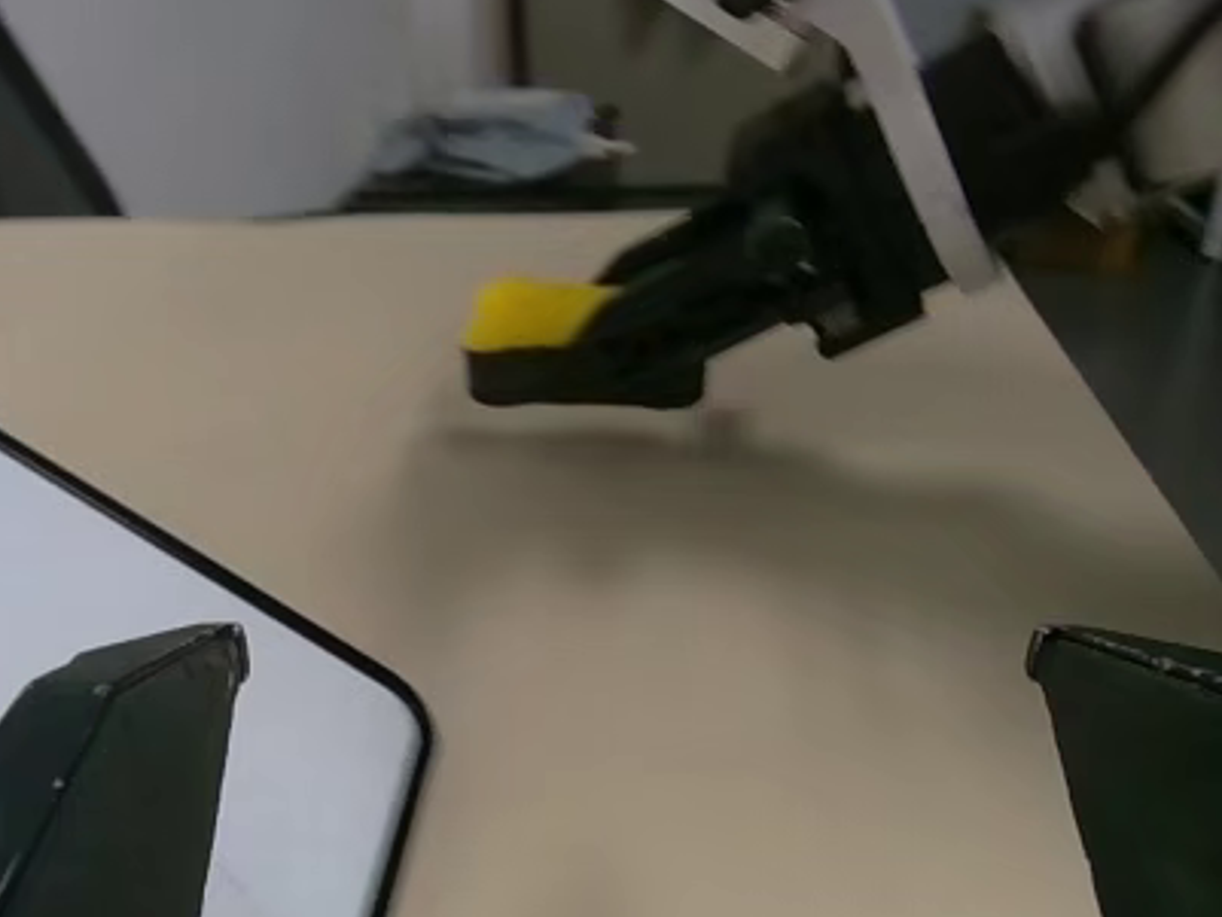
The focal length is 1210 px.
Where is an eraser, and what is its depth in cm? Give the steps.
Position in the image: (531, 321)
Endpoints: (464, 345), (659, 345)
Apparent span = 659 - 464 = 195 px
Actual span ≈ 5.5 cm
Distance from the camera = focal length × actual span / apparent span = 1210 × 5.5 / 195 = 34.1 cm
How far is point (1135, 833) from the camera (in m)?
0.09
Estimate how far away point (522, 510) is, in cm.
35.2
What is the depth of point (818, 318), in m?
0.30
